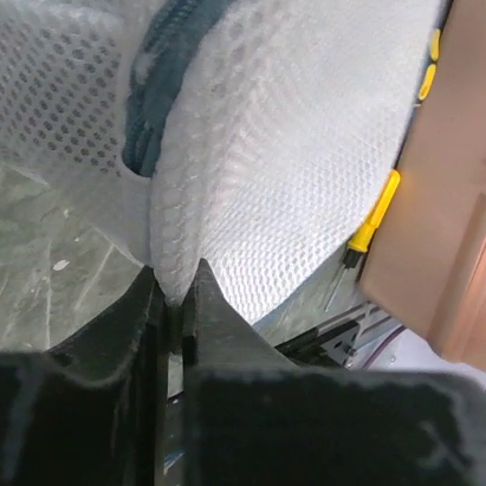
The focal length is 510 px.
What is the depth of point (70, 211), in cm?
25.1
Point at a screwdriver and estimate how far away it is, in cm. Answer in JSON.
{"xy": [352, 258], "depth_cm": 47.6}
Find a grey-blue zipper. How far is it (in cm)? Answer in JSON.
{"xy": [195, 10], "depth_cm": 10.0}
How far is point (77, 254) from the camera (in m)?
0.265
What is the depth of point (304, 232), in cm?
19.5
